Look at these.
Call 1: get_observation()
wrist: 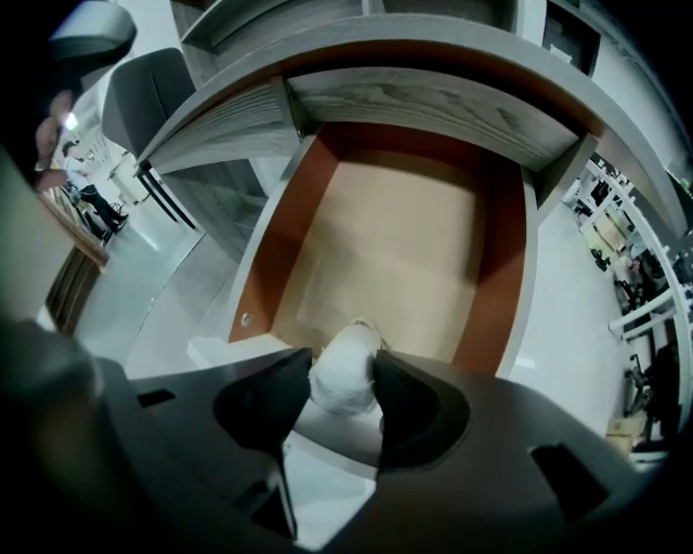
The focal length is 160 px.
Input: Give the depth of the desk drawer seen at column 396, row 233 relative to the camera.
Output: The depth of the desk drawer seen at column 396, row 233 is 14.7 cm.
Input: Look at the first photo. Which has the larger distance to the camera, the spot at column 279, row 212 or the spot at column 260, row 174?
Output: Of the spot at column 279, row 212 and the spot at column 260, row 174, the one farther from the camera is the spot at column 260, row 174.
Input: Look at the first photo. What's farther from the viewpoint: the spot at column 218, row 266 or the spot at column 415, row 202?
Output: Of the pair the spot at column 218, row 266 and the spot at column 415, row 202, the one farther out is the spot at column 218, row 266.
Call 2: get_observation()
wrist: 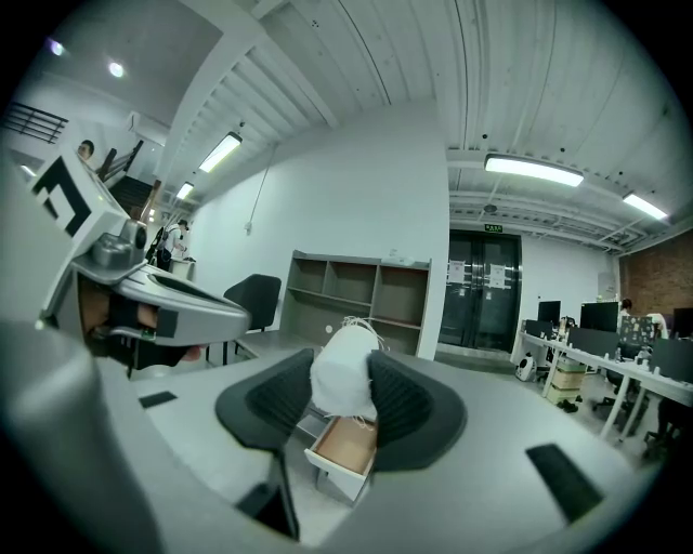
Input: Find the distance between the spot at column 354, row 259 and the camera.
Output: The camera's distance to the spot at column 354, row 259 comes out to 100.4 cm.
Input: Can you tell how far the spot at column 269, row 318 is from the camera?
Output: The spot at column 269, row 318 has a depth from the camera of 116.2 cm.
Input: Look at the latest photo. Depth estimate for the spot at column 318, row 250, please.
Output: Along the camera's viewing axis, the spot at column 318, row 250 is 117.1 cm out.
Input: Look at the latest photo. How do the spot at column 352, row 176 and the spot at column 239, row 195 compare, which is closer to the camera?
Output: Comparing the spot at column 352, row 176 and the spot at column 239, row 195, the smaller distance from the camera belongs to the spot at column 352, row 176.
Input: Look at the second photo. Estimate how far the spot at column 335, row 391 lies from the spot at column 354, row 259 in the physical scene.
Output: The real-world distance between the spot at column 354, row 259 and the spot at column 335, row 391 is approximately 93.4 cm.
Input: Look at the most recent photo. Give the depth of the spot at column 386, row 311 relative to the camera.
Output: The camera's distance to the spot at column 386, row 311 comes out to 88.4 cm.
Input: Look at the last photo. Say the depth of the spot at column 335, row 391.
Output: The distance from the camera to the spot at column 335, row 391 is 8.6 cm.
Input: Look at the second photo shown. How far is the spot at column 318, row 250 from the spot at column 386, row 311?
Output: The spot at column 386, row 311 lies at a distance from the spot at column 318, row 250 of about 63.3 cm.
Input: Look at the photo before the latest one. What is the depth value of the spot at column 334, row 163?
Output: The range from the camera to the spot at column 334, row 163 is 16.3 cm.
